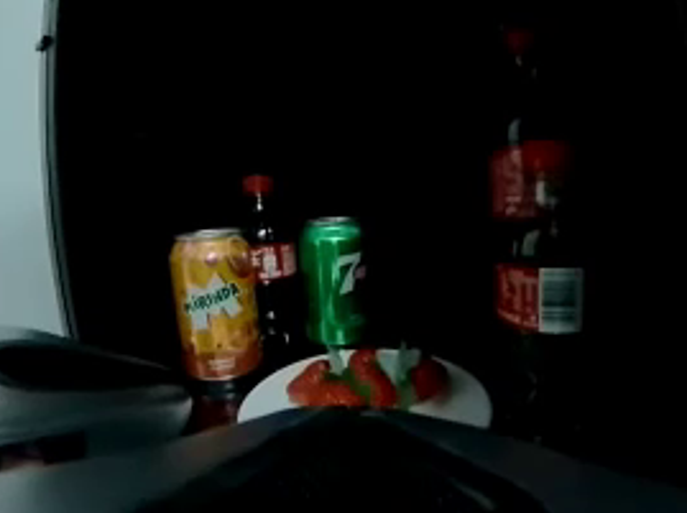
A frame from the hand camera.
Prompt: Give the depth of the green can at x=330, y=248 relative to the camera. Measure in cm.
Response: ~31.0 cm.

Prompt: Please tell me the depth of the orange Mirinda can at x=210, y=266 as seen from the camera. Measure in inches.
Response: ~10.1 in.

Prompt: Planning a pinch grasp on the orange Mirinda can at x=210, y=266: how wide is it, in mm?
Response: ~55 mm.

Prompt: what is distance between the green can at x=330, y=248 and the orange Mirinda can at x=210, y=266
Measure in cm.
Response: ~9.7 cm.

